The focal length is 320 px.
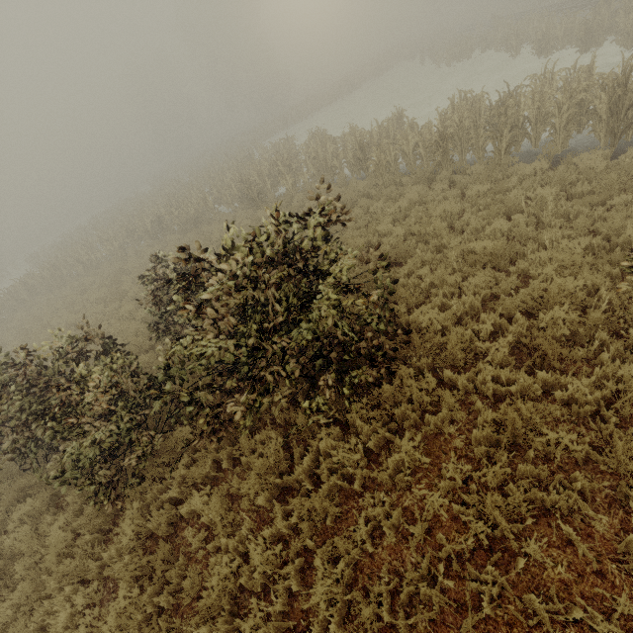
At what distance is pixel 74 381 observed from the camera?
585 centimetres

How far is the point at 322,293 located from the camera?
4.69 m

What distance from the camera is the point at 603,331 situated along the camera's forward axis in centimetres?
485

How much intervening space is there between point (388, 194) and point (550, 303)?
299 inches

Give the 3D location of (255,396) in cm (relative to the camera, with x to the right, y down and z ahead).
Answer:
(-85, 111, 443)

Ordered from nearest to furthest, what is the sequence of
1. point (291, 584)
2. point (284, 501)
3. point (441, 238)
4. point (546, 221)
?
point (291, 584), point (284, 501), point (546, 221), point (441, 238)

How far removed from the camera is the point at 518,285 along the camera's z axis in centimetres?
647

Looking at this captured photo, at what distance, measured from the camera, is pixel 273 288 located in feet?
13.0

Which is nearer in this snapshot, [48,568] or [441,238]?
[48,568]

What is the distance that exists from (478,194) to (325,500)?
29.2ft

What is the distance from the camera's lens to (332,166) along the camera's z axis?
1573 centimetres

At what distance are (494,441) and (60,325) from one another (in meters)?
18.0

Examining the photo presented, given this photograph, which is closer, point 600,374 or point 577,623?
point 577,623

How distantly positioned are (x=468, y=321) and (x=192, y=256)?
16.8 ft

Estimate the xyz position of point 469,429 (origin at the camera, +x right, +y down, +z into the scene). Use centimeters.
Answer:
(233, 172, 482)

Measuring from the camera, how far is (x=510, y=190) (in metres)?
8.91

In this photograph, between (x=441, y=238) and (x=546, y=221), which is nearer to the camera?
(x=546, y=221)

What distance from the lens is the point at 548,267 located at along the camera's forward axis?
19.3 ft

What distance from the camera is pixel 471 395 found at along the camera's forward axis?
521cm

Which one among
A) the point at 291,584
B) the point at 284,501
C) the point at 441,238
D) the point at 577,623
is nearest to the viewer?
the point at 577,623

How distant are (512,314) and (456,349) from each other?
1.40 meters
